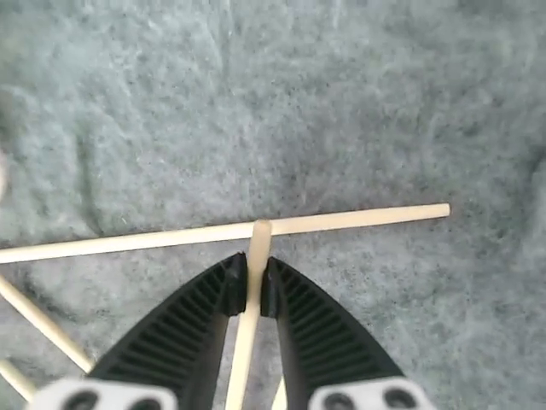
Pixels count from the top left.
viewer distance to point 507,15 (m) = 0.125
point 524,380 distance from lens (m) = 0.138
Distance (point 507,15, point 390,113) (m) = 0.047
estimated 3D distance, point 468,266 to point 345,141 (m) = 0.062
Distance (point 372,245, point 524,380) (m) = 0.072
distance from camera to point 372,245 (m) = 0.143
